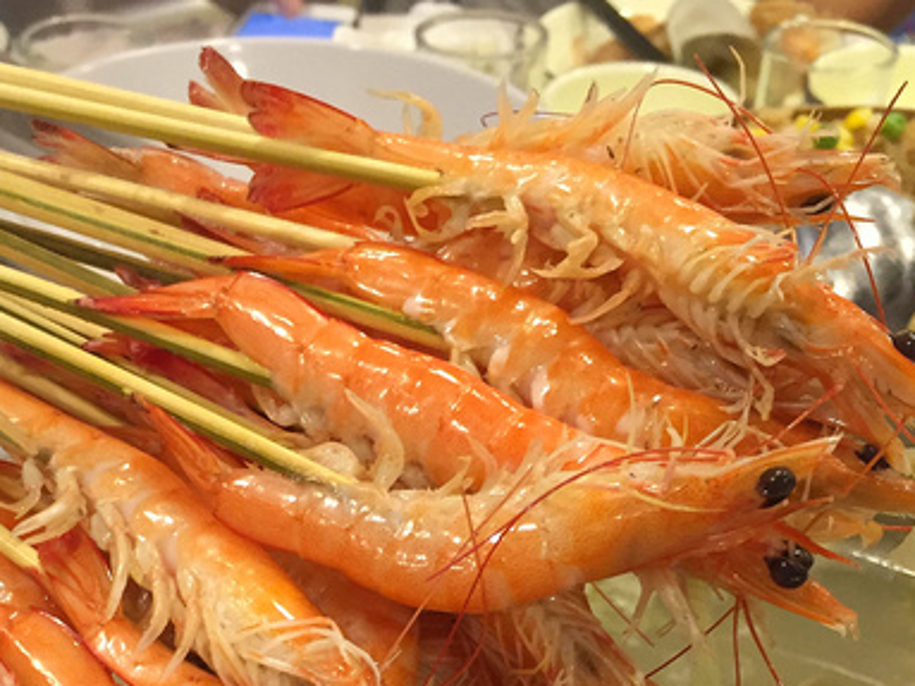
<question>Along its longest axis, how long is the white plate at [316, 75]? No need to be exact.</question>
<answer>around 7 inches</answer>
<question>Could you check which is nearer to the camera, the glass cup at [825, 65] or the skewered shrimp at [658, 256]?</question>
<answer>the skewered shrimp</answer>
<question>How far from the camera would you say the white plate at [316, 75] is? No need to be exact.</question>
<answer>around 26 inches</answer>
